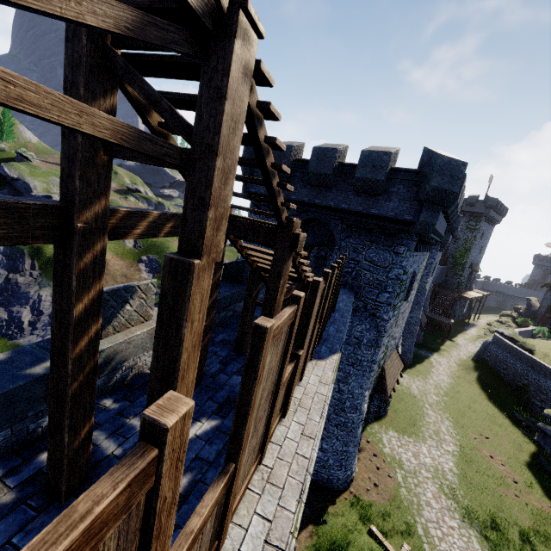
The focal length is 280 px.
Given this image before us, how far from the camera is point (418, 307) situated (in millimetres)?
30547

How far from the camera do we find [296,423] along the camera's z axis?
166 inches

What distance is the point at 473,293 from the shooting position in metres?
54.0

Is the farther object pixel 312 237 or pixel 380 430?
pixel 380 430

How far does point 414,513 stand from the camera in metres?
14.4

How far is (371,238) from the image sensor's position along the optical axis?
13.5 meters

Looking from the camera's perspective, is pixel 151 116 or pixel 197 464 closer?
pixel 151 116

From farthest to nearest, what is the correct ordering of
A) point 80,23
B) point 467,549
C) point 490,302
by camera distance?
1. point 490,302
2. point 467,549
3. point 80,23

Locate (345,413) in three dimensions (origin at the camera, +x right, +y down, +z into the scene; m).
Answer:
(3.56, 7.01, 13.97)

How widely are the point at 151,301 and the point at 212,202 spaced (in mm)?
4756

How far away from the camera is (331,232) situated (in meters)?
15.8

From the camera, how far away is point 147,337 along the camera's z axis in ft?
19.7

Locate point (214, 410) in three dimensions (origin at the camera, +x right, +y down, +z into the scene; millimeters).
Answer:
(-1219, 2707, 5535)

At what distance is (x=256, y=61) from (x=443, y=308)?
50.6 m

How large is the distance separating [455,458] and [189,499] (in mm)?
22356

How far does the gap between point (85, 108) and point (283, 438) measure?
13.6 feet

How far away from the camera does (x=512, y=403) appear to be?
86.8ft

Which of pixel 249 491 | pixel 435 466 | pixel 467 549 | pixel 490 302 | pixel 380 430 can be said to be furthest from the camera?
pixel 490 302

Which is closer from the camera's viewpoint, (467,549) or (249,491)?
(249,491)

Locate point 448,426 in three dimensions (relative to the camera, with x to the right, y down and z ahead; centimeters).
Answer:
(1393, 1213, 2212)

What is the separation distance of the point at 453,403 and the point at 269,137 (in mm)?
31128

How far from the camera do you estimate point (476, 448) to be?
66.7ft

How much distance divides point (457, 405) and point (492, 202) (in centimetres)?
3822
